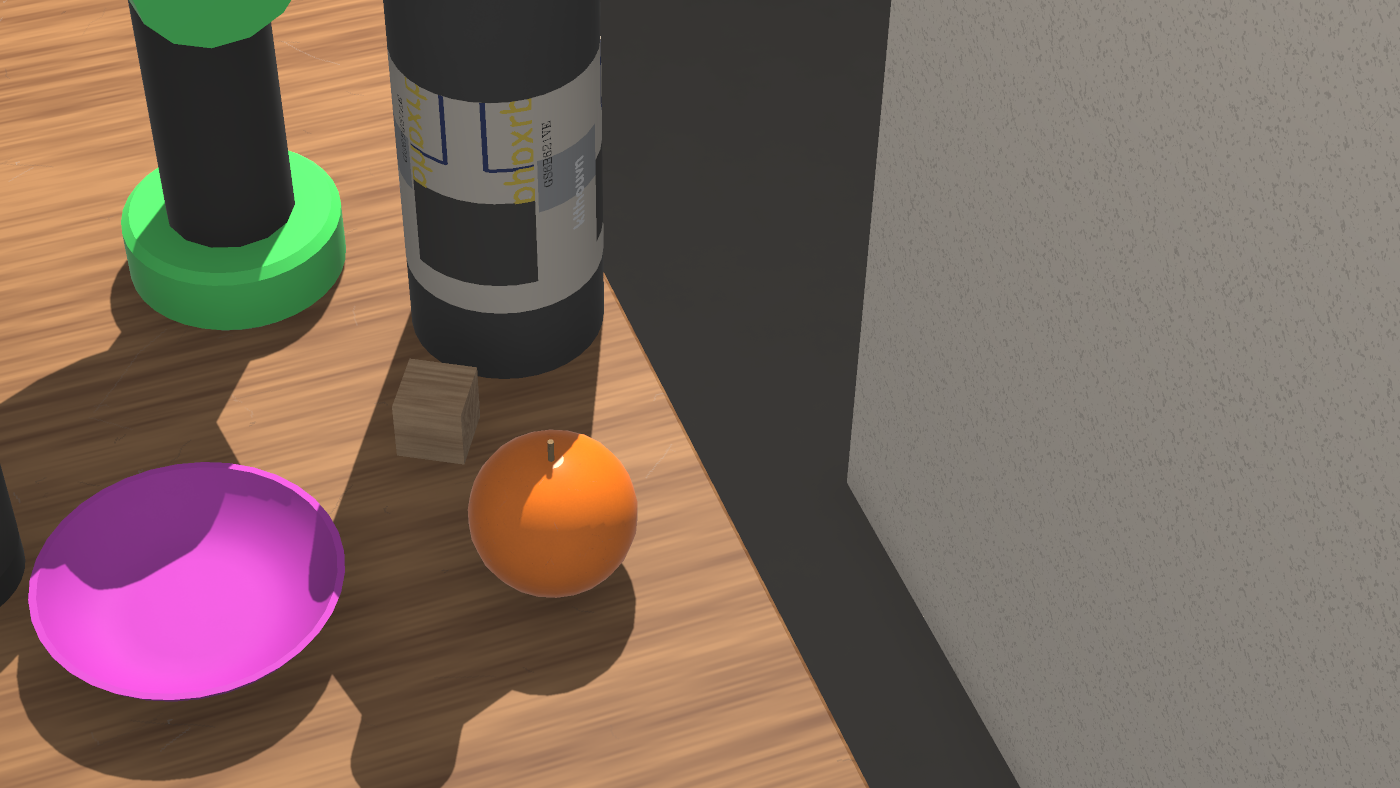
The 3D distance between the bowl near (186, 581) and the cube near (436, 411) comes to 12 centimetres.
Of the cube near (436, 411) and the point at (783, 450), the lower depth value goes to the cube near (436, 411).
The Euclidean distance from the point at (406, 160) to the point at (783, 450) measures 98 centimetres.
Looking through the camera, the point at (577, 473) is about 94 centimetres away.
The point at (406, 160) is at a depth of 100 centimetres.
